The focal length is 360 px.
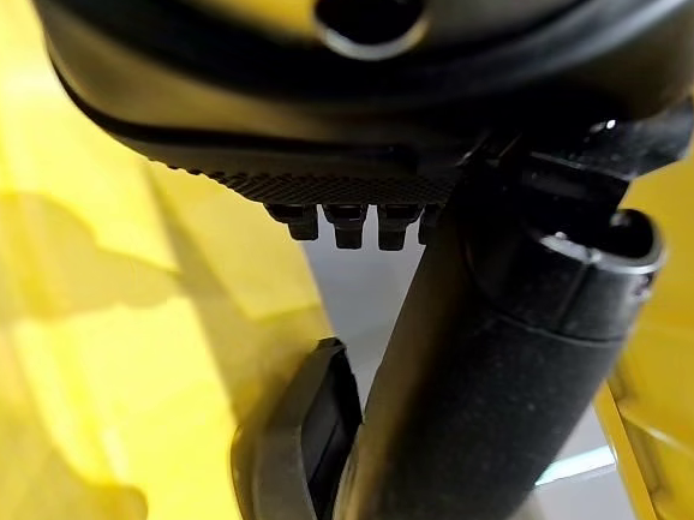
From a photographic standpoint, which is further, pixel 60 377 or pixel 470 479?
pixel 60 377

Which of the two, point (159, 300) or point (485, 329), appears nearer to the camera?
point (485, 329)

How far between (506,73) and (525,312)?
1.34 inches

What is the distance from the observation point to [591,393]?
5.8 centimetres

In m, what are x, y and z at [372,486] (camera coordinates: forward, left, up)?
(0.079, -0.006, -0.050)

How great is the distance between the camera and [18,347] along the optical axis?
15.8 cm

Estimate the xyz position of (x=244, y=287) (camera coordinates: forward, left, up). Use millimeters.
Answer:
(343, 94, -26)

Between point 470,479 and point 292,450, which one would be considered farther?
point 292,450

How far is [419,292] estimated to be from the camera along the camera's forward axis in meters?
0.066

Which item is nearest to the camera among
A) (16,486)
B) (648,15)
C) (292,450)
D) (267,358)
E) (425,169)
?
(648,15)

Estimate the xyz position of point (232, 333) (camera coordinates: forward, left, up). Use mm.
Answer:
(298, 91, -59)

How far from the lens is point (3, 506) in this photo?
0.472 ft

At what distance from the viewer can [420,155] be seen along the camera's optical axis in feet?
0.200

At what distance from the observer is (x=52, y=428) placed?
0.158 meters

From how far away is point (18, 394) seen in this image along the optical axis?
6.09 inches

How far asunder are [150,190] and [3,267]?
123 mm

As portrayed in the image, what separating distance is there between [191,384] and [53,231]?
0.375 ft

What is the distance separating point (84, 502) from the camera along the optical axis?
0.157 metres

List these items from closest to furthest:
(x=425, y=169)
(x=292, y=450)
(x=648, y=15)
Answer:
1. (x=648, y=15)
2. (x=425, y=169)
3. (x=292, y=450)

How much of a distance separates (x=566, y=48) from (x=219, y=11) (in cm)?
4.3

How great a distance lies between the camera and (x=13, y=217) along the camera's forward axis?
6.66 inches

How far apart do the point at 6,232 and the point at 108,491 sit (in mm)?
120

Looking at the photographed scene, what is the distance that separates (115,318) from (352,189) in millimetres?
181
